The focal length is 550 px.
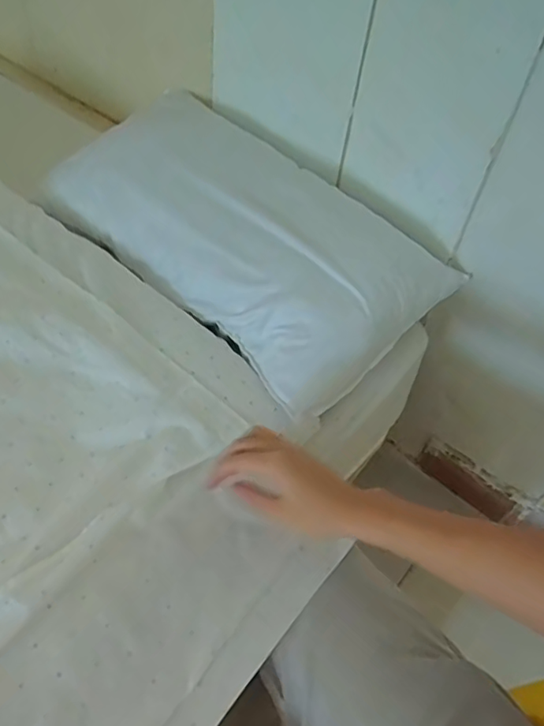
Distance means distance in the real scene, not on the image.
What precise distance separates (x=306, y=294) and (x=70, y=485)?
367 mm

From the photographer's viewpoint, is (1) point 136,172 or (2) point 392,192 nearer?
(1) point 136,172

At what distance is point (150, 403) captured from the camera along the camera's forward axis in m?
0.662

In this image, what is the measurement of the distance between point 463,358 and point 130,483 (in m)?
0.767

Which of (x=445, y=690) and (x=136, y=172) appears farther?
(x=136, y=172)

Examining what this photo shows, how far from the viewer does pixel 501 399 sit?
112.1 cm

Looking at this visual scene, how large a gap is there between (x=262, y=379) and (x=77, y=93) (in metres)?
1.124

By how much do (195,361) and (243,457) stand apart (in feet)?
0.704

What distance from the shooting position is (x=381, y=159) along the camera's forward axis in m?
0.910

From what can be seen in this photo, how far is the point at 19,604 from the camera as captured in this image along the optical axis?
0.501 m

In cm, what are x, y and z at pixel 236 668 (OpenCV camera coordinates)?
(-3.6, 30.7, 55.4)

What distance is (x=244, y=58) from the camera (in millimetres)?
975

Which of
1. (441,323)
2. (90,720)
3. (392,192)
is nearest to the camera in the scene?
(90,720)

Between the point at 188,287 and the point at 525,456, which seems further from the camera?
the point at 525,456

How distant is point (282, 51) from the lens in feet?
2.978

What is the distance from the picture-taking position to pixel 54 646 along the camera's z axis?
51.0 centimetres

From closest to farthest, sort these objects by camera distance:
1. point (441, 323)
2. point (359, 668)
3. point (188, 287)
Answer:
point (359, 668) < point (188, 287) < point (441, 323)

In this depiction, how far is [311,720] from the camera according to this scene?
21.26 inches

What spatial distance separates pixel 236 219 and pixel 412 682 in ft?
1.973

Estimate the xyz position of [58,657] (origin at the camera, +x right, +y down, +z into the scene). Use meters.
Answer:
(-0.197, 0.272, 0.509)

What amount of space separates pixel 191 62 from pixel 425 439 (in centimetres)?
97.2

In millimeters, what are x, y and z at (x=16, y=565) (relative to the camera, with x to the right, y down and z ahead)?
(-237, 188, 511)

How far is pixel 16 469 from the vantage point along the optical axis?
601 mm
